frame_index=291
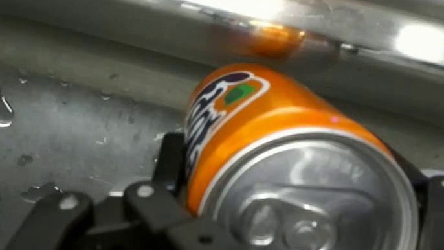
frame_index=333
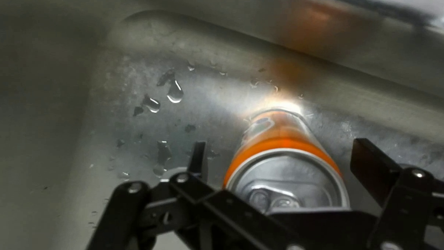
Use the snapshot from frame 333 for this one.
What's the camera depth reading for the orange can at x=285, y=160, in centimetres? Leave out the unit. 12.0
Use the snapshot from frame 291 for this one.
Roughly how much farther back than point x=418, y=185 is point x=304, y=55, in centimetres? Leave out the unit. 5.3
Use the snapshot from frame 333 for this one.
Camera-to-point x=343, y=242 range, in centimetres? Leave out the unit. 7.9
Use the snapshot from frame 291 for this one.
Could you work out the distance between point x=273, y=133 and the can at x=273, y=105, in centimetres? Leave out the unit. 1.6
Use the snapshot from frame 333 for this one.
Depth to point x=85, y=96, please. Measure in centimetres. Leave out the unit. 20.1
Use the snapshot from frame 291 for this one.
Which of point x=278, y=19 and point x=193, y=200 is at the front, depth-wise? point x=193, y=200
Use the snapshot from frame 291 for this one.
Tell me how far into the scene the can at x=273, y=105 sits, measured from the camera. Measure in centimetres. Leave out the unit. 14.2
